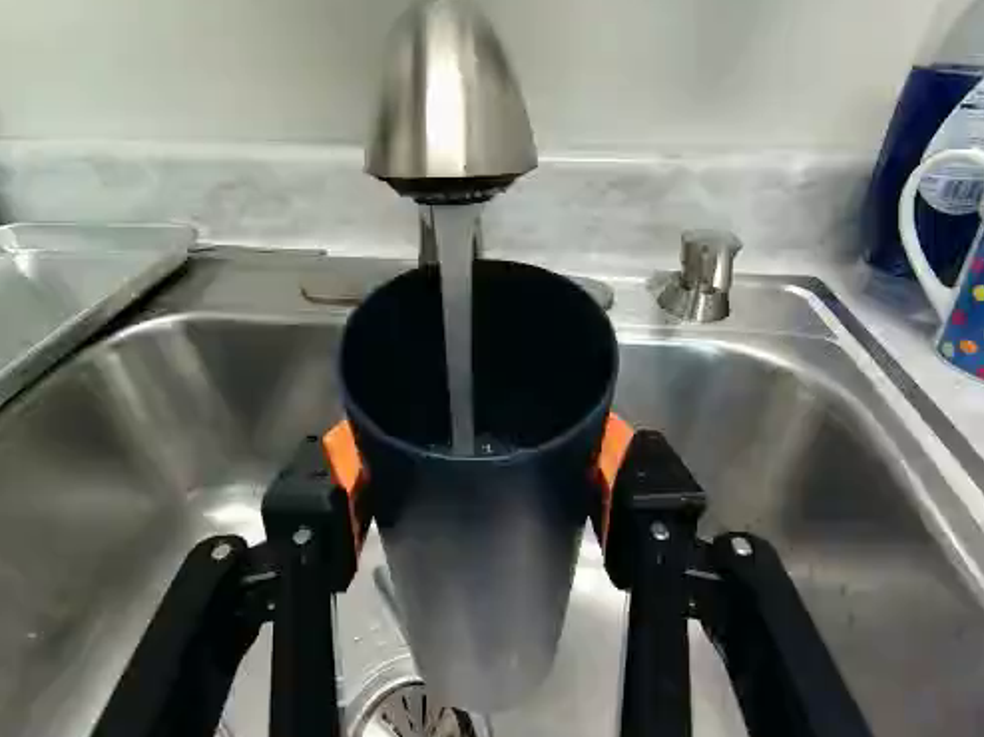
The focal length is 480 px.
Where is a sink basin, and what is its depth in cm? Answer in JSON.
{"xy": [777, 469], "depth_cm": 33.8}
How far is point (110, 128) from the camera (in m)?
0.470
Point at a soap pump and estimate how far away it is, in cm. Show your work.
Location: (698, 275)
Opposite edges: (690, 321), (707, 229)
Size in the image = √((707 − 690)² + (321 − 229)²) = 94 px
Real size ≈ 6.9 cm
Distance from the camera = focal length × real size / size in the image = 480 × 6.9 / 94 = 35.2 cm
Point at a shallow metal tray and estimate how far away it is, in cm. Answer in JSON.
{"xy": [2, 331], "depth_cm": 38.3}
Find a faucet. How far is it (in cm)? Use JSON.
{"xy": [453, 100], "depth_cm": 13.2}
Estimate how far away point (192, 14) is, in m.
0.404
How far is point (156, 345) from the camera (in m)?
0.383
